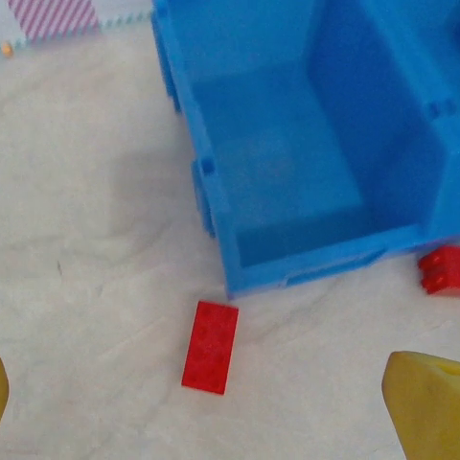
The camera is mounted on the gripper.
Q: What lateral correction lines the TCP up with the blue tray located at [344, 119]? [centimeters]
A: right 13.0 centimeters
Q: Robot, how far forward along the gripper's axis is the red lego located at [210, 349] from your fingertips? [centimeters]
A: approximately 14.2 centimeters
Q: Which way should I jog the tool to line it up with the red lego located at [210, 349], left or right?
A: right
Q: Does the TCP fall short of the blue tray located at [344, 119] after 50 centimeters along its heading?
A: no
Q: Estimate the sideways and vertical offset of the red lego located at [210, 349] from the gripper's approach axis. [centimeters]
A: right 1.4 centimeters; down 12.6 centimeters
